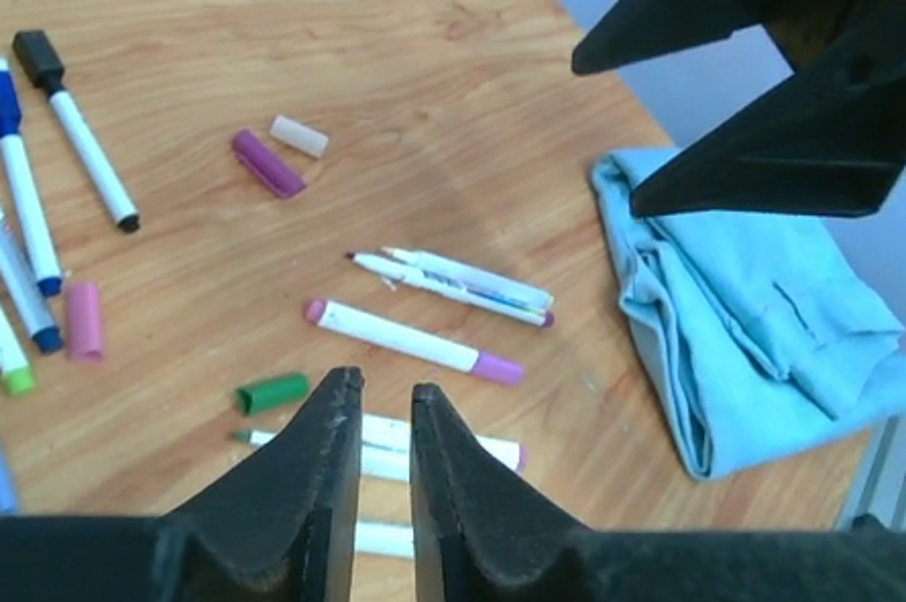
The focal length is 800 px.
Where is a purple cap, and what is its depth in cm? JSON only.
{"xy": [255, 155], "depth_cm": 39.4}
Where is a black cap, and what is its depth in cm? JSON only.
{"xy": [33, 45], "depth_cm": 34.9}
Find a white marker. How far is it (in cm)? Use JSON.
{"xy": [336, 318], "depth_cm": 36.8}
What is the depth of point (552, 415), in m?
0.43
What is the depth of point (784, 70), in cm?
65.5
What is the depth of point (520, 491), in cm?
9.1
